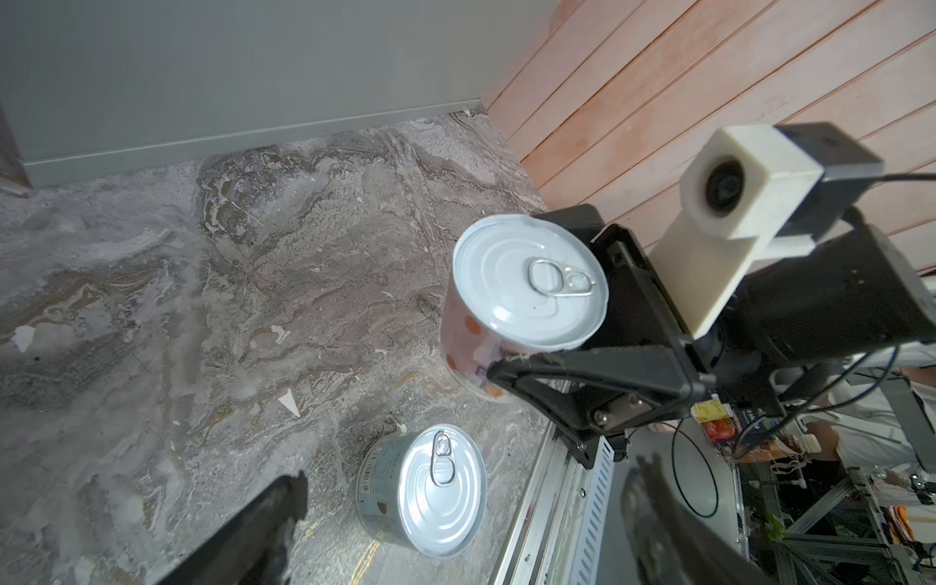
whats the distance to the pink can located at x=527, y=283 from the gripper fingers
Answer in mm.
The gap is 89 mm.
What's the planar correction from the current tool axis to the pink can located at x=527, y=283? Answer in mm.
The alignment correction needed for the pink can located at x=527, y=283 in the tool frame is 33 mm to the right and 26 mm up.
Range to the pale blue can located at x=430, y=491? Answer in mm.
It's 215 mm away.
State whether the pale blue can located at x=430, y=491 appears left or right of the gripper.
The answer is left.
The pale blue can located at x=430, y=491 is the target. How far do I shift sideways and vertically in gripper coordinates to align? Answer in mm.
Shift 16 mm to the left and 112 mm down.
